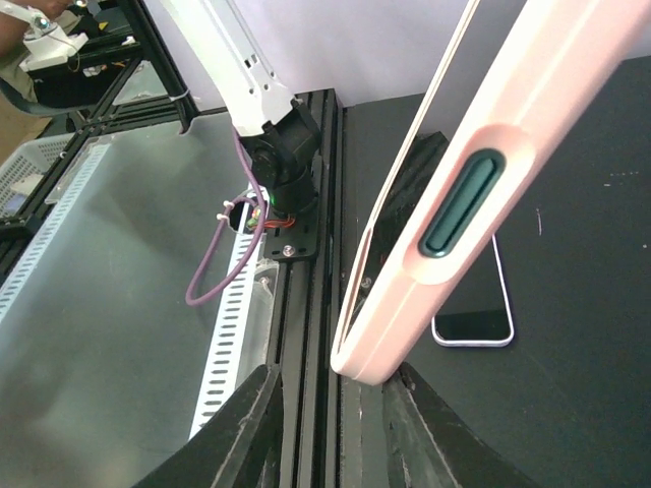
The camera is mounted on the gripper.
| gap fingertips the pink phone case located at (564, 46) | 8 cm. |
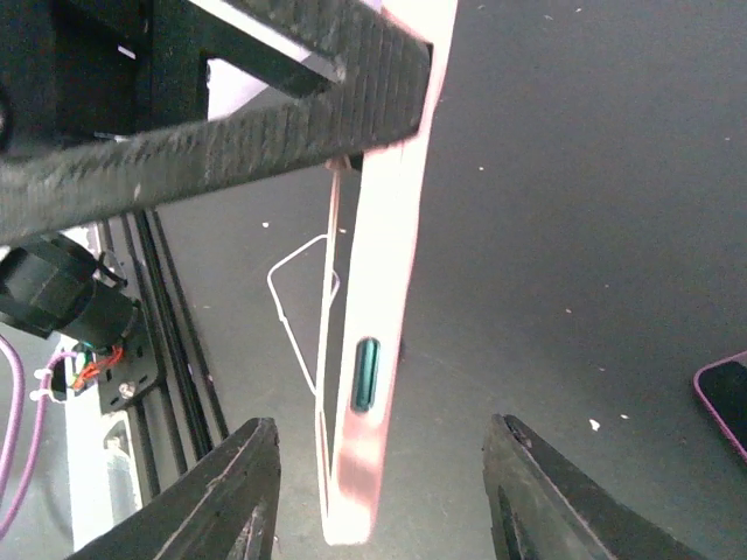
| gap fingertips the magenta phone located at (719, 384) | 26 cm. |
